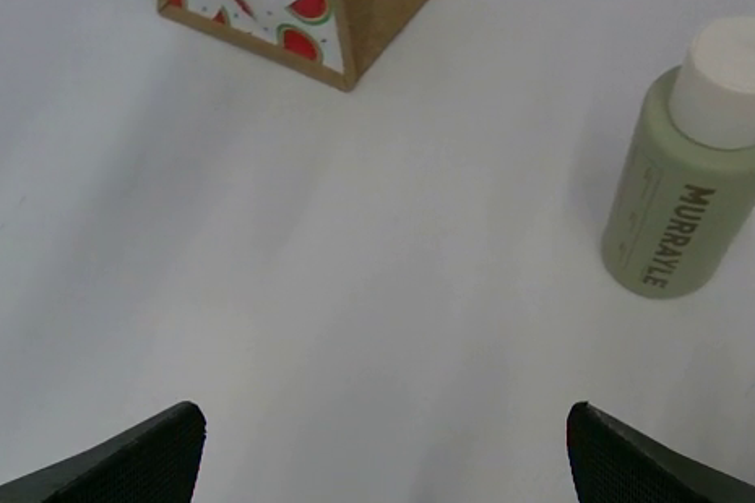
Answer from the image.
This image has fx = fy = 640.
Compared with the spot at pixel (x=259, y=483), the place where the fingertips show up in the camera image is higher.
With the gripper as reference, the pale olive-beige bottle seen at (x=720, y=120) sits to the right.
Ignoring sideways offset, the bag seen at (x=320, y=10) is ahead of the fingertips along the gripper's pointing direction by 37.8 centimetres.
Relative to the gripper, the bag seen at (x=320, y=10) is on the left.
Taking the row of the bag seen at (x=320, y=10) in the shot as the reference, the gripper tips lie below it.
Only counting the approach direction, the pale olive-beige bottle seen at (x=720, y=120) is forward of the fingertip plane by 15.7 centimetres.
